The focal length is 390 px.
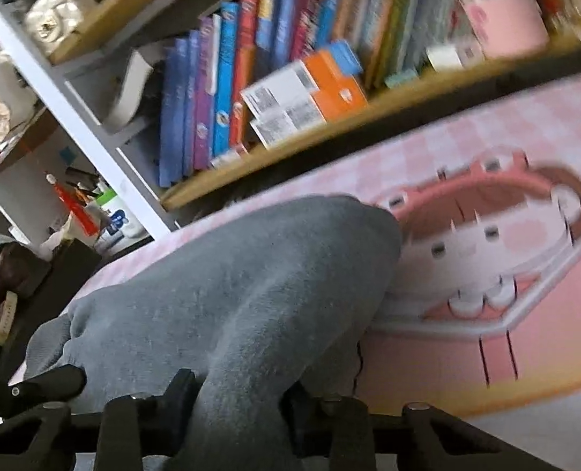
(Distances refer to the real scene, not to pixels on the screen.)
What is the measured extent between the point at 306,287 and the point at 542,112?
325mm

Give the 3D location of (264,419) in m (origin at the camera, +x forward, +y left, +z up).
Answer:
(0.099, 0.006, -0.049)

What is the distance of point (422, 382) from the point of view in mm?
173

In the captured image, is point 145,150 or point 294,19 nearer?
point 294,19

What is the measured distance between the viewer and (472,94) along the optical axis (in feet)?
1.372

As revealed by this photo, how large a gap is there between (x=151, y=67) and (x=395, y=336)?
47.5 centimetres

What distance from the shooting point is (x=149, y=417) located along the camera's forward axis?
86mm

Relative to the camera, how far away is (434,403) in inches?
6.26

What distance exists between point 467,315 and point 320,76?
13.58 inches

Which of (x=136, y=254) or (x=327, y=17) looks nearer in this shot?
(x=327, y=17)

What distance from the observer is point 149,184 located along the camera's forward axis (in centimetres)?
62.0

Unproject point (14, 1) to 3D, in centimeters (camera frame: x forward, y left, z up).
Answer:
(42.8, 39.7, 38.3)

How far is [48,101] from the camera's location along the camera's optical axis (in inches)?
19.12

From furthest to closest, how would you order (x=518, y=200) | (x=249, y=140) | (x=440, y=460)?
(x=249, y=140) > (x=518, y=200) > (x=440, y=460)

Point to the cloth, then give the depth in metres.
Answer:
(300, 285), 0.135 metres

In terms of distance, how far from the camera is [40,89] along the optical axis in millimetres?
476

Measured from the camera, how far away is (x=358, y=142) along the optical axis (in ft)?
1.626

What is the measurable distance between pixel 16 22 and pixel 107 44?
0.536ft

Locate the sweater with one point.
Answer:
(247, 276)
